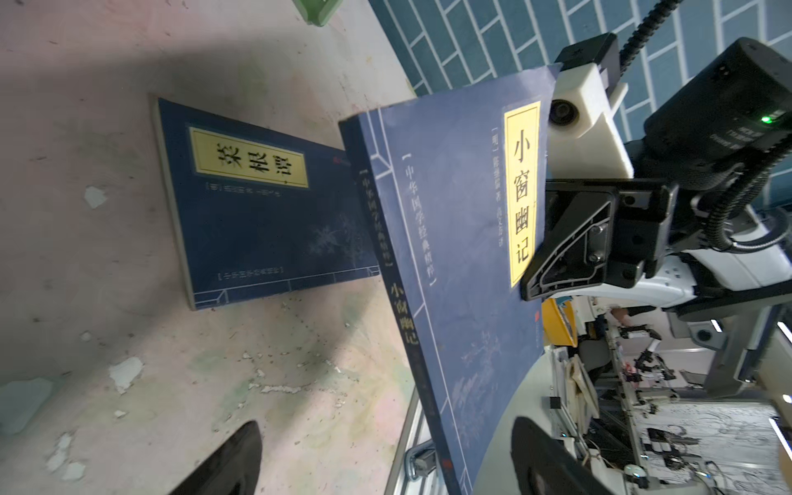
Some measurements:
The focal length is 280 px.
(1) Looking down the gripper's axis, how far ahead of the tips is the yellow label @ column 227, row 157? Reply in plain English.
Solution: Along where the gripper points, the separation between its tips and the yellow label @ column 227, row 157 is 164 mm.
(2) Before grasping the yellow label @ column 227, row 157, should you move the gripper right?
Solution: No.
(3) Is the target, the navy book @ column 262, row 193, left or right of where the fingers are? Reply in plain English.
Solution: Compared with the jaws, the navy book @ column 262, row 193 is off to the left.
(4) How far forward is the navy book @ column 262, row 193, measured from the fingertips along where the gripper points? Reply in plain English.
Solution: In the pointing direction, the distance still to close between the jaws and the navy book @ column 262, row 193 is 169 mm.
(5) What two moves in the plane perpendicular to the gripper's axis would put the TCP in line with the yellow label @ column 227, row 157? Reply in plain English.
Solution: The sideways and vertical offset from the gripper's axis to the yellow label @ column 227, row 157 is 117 mm to the left and 65 mm up.
